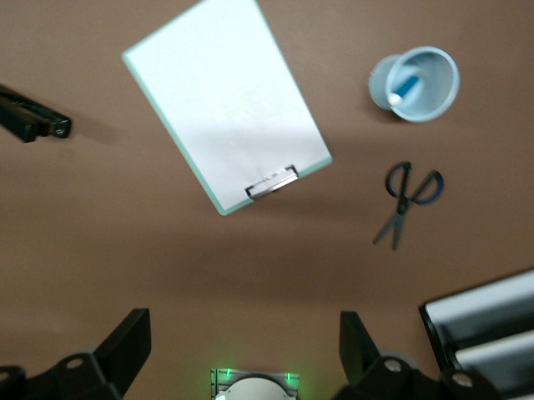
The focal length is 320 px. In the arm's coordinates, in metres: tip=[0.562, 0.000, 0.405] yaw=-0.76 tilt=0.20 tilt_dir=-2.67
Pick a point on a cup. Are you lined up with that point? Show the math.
Cup: pixel (449, 84)
Going straight down, the gripper lands at: (275, 164)
Offset right in the picture ≈ 0.232 m
Offset up in the picture ≈ 0.122 m
Picture right, in the arm's axes = (cos(yaw), sin(yaw)) = (cos(-0.76), sin(-0.76)) = (0.725, -0.689)
Picture up, in the arm's axes = (-sin(yaw), cos(yaw)) = (0.689, 0.725)
Move = offset right · picture right + offset up · picture up = 0.232 · (0.725, -0.689) + 0.122 · (0.689, 0.725) = (0.252, -0.071) m
Goal = tip + move = (0.562, 0.000) + (0.252, -0.071) = (0.814, -0.071) m
Distance to move = √(0.252² + (-0.071)²) = 0.262 m
Lined up (within 0.02 m)? 0.262 ≥ 0.02, so no
